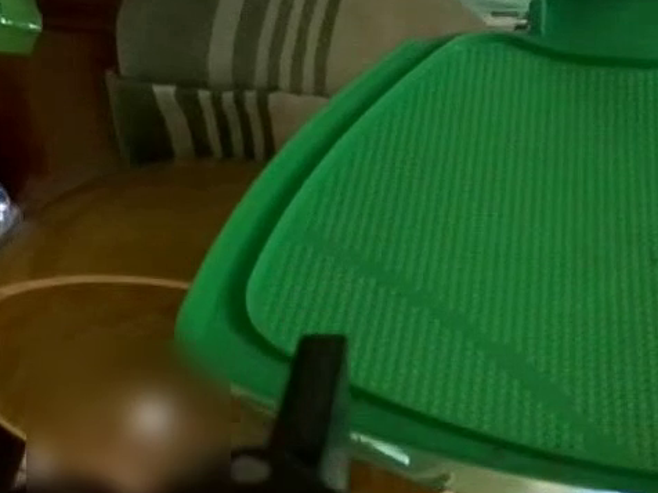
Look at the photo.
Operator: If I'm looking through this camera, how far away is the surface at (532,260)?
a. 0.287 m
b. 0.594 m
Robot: a
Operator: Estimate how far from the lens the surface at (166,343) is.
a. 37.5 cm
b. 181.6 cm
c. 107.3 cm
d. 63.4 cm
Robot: d
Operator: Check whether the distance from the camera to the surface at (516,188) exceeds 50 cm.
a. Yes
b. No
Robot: b
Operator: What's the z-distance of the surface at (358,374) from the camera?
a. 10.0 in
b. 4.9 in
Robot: a
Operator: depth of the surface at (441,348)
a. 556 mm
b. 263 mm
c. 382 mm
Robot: b
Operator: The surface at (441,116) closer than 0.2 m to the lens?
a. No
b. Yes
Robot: a
